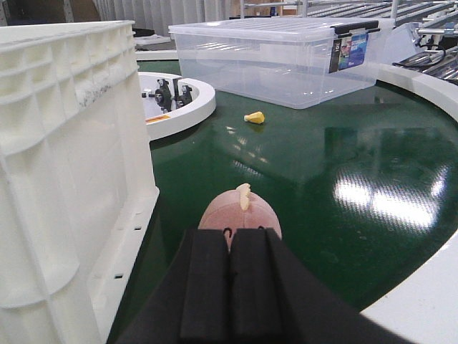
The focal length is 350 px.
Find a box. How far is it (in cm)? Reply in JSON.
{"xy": [293, 62], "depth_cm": 77.9}
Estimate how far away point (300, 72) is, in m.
0.78
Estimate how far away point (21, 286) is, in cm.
20.3
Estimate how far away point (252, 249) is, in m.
0.10
